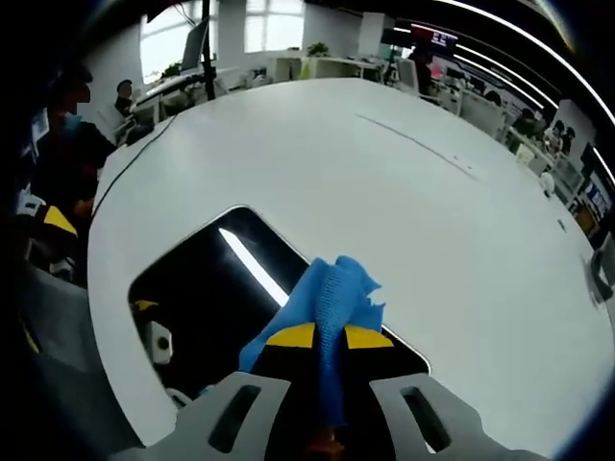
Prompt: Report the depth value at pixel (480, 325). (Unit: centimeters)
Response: 13.1 cm

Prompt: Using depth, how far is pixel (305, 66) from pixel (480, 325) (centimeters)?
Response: 415.8 cm

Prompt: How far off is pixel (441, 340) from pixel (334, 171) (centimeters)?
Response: 21.8 cm

